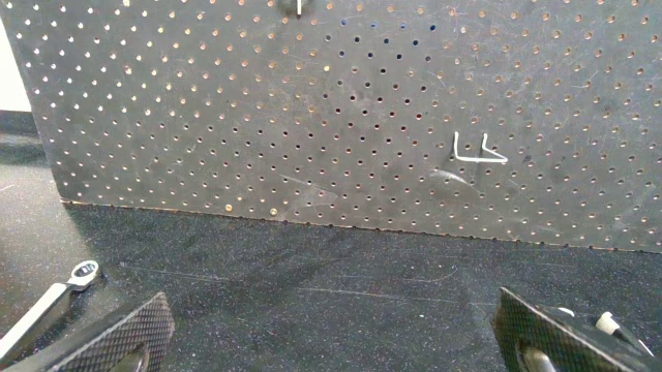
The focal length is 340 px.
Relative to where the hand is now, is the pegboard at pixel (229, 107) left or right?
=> left
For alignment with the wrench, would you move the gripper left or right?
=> left
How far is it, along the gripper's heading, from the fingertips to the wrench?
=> 15.5 cm
